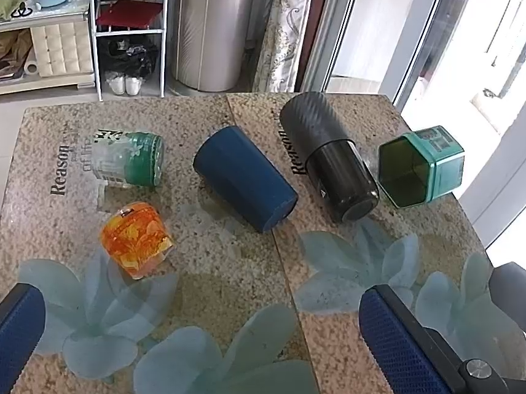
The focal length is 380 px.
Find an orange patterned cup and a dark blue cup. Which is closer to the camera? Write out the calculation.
Orange patterned cup: pixel (137, 240), depth ≈ 36.5 cm
Dark blue cup: pixel (245, 179), depth ≈ 43.5 cm
Comparison: 36.5 < 43.5
Closer: orange patterned cup
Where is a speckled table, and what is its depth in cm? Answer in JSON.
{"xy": [339, 386], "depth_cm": 33.5}
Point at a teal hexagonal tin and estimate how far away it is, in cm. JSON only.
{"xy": [422, 161], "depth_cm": 43.6}
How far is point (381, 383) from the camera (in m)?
0.336
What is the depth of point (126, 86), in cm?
187.9
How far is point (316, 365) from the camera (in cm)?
35.1
